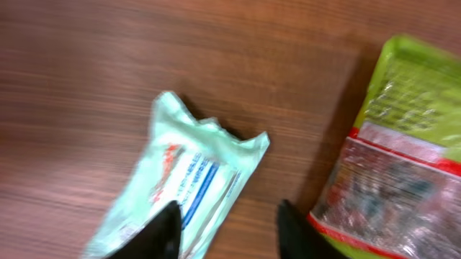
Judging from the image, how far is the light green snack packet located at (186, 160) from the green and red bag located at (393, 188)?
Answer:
146 millimeters
